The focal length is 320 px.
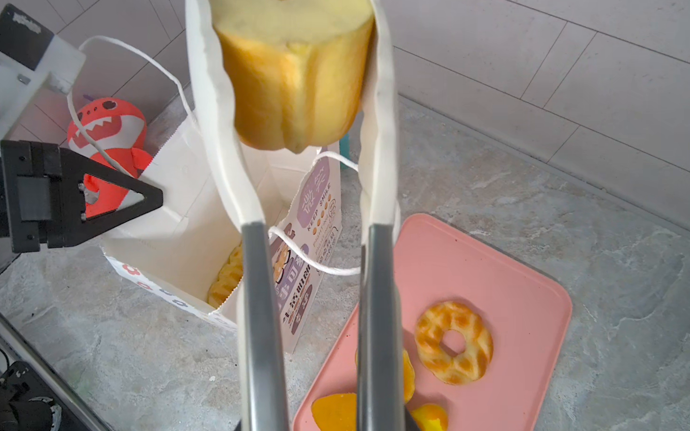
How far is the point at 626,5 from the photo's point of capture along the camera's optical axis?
1.373ft

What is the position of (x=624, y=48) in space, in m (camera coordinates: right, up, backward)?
(0.350, 0.195, -0.446)

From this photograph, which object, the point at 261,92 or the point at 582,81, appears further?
the point at 582,81

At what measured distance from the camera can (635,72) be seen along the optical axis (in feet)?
1.496

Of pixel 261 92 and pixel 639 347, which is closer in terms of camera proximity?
pixel 261 92

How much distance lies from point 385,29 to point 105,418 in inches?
22.54

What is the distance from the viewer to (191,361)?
1.462 feet

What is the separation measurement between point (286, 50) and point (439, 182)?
518 millimetres

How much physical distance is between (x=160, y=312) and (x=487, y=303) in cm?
50.6

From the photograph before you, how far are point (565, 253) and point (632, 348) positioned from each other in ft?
0.471

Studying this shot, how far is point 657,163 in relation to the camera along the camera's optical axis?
0.516 meters

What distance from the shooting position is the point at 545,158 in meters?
0.611

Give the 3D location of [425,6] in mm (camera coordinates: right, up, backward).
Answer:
(123, 306, -543)

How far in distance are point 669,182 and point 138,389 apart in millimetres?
850

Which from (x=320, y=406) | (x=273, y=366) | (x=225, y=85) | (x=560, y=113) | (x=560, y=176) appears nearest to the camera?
(x=273, y=366)

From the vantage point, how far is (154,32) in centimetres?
63.7

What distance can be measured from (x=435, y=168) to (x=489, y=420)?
0.376 m

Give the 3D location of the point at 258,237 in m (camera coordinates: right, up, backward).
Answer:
(-0.021, -0.005, -0.074)

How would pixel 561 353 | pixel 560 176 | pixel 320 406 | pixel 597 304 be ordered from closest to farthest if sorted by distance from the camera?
pixel 320 406 → pixel 561 353 → pixel 597 304 → pixel 560 176

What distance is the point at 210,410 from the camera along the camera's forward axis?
0.418 meters

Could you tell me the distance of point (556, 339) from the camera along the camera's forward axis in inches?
18.07

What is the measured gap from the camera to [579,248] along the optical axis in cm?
52.4
